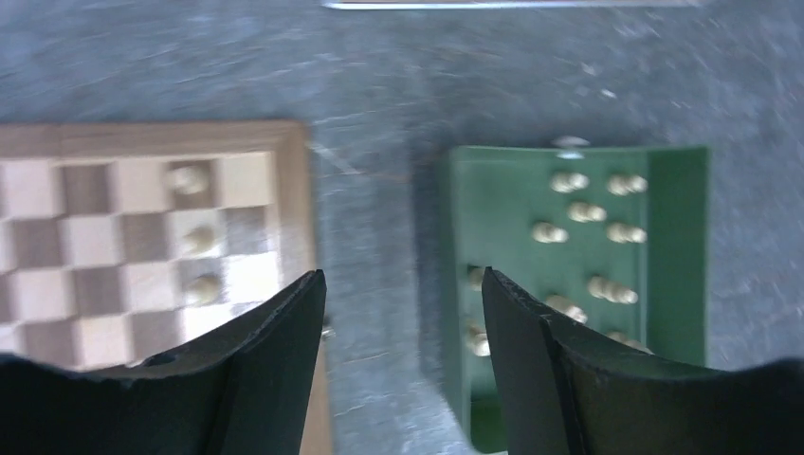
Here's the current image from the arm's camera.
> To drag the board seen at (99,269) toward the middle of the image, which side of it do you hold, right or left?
right
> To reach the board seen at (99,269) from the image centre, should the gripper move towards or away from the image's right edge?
away from
